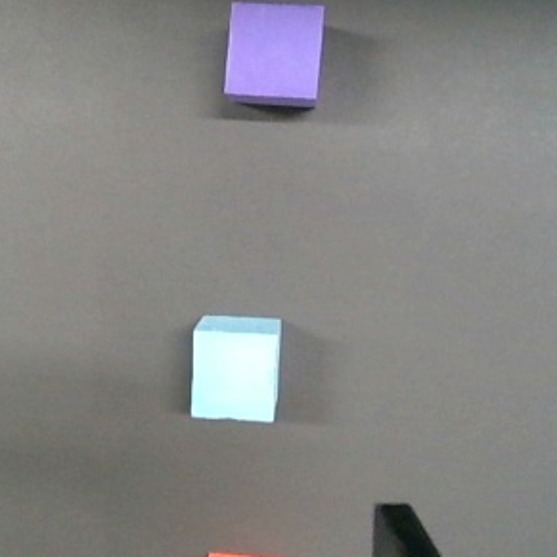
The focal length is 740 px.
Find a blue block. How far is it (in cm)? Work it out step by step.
Location: (234, 385)
Edge pixels: (194, 366), (278, 370)
Apparent span = sqrt((278 - 194)^2 + (370 - 366)^2) = 84 px
Actual span ≈ 5.7 cm
Depth = focal length * actual span / apparent span = 740 * 5.7 / 84 = 50.2 cm
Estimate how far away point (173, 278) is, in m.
0.577
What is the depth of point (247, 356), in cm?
50.7
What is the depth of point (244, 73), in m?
0.495
